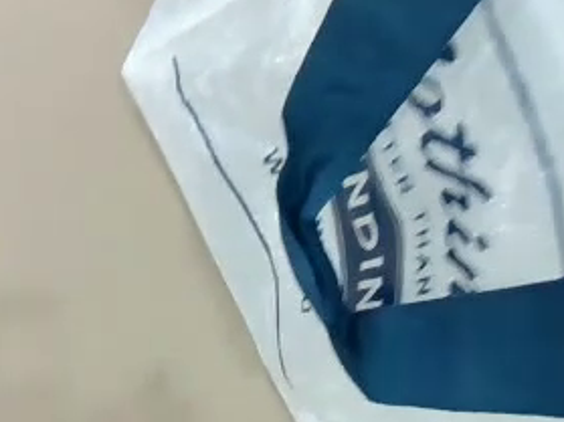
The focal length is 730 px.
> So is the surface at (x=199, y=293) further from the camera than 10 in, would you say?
yes
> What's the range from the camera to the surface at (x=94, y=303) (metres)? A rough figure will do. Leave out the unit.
0.39
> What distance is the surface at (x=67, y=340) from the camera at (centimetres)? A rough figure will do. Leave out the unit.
38
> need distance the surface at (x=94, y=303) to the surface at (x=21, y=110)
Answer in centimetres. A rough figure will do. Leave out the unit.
12
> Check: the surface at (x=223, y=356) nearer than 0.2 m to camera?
no
